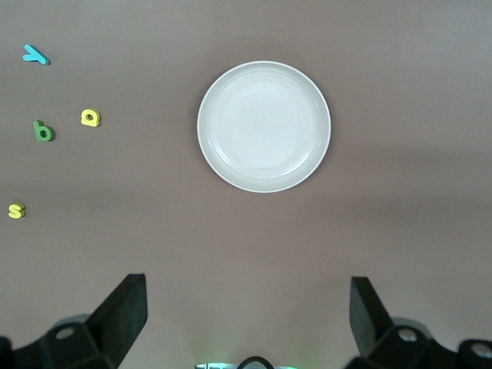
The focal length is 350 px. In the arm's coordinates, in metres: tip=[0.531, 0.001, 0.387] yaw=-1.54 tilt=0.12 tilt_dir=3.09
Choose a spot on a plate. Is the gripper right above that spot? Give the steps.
Plate: at (263, 127)
Spot straight below the gripper: (267, 139)
Error right in the picture ≈ -0.005 m
Error up in the picture ≈ 0.019 m
Picture right, in the arm's axes = (cos(yaw), sin(yaw)) = (cos(-1.54), sin(-1.54)) = (0.031, -1.000)
Picture up, in the arm's axes = (-sin(yaw), cos(yaw)) = (1.000, 0.031)
Move = error right · picture right + error up · picture up = -0.005 · (0.031, -1.000) + 0.019 · (1.000, 0.031) = (0.019, 0.006) m
New position = tip + move = (0.531, 0.001) + (0.019, 0.006) = (0.550, 0.007) m
Length of the move = √(0.019² + 0.006²) = 0.01992 m
Lined up (within 0.02 m)? 0.01992 < 0.02, so yes
